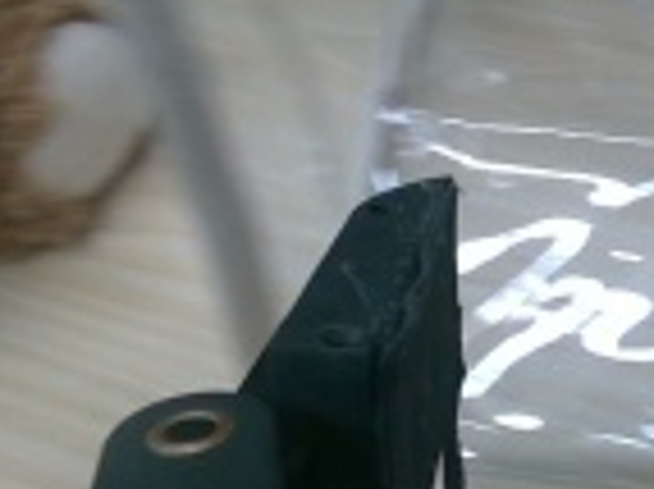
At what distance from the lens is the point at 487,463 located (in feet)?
0.790

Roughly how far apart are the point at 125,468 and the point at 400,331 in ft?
0.067

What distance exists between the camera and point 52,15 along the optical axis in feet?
0.956

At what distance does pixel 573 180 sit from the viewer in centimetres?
27.4

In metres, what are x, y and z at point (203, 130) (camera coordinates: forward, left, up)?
(0.324, 0.036, 0.036)

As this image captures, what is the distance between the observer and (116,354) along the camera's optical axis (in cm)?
29.0

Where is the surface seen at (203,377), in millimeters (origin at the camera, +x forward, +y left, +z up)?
(279, 30, -34)

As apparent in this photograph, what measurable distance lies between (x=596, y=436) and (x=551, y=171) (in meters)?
0.080

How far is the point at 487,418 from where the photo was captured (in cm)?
24.7

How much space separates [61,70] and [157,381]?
8.7cm

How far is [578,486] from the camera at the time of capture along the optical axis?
230 mm

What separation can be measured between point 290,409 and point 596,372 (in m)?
0.184

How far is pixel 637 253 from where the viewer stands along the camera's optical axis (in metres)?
0.256

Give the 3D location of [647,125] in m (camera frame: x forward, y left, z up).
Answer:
(0.276, -0.092, 0.034)

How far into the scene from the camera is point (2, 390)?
11.65 inches

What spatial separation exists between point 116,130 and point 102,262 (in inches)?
1.50

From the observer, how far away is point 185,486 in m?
0.066
